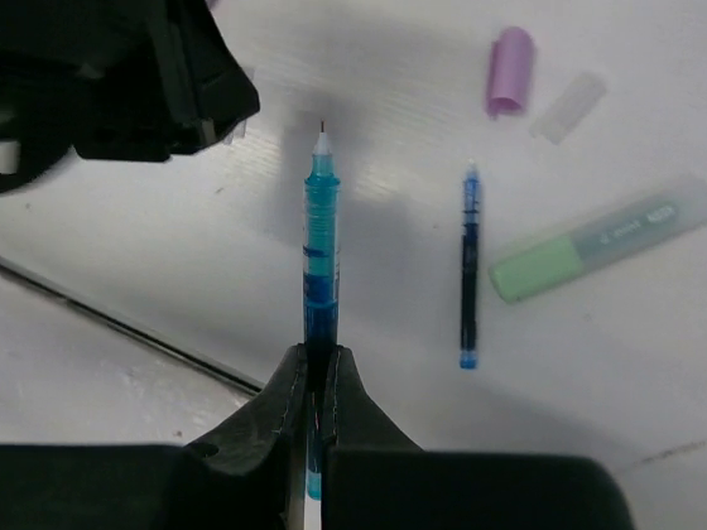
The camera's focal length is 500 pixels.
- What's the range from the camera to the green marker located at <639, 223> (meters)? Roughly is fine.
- 0.26 meters
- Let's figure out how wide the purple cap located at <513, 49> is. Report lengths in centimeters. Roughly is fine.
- 2 centimeters
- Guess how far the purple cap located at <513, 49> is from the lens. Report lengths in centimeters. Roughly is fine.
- 26 centimeters
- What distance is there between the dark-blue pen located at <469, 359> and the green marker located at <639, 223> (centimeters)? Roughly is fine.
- 12 centimeters
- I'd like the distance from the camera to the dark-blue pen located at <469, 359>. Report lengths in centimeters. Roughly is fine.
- 29 centimeters
